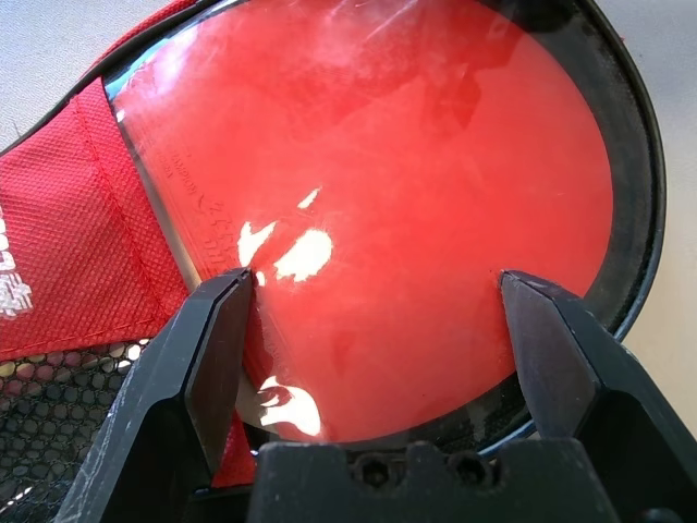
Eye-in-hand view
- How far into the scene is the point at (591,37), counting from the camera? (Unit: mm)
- That's 145 millimetres.
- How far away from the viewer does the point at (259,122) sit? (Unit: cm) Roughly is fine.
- About 13 centimetres.
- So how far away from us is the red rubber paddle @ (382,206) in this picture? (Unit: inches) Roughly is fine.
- About 5 inches.
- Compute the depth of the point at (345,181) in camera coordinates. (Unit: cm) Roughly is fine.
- 13 centimetres or so.
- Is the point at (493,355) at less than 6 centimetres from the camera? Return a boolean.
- False
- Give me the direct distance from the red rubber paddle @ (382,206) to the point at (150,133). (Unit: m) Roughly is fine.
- Around 0.07 metres.
